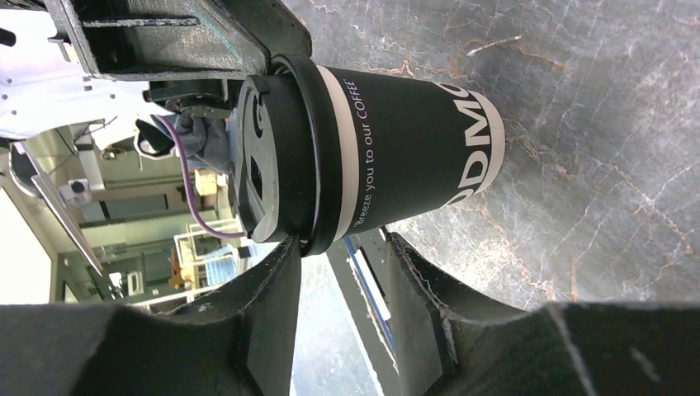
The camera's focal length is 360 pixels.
Input: Not the pixel distance, the real one: how far is point (297, 157) from point (502, 263) in meters?
Output: Estimated: 0.134 meters.
Input: Is point (569, 220) nearer to the point the photo was taken from than point (250, 374)?
Output: No.
Input: How far into the scene is point (502, 263), counting from the camera in meters?
Output: 0.195 meters or so.
Input: how much deeper in the frame is point (38, 251) than point (297, 157)
Report lengths in meters.
Output: by 4.480 meters
Input: how far away is point (610, 155) from point (290, 244)
Report lengths in meters.
Output: Around 0.129 meters.
Input: Range to point (290, 244) in meters?
Output: 0.125 meters or so.
Input: how about point (610, 155), is it farther than 0.3 meters from the camera
Output: No.
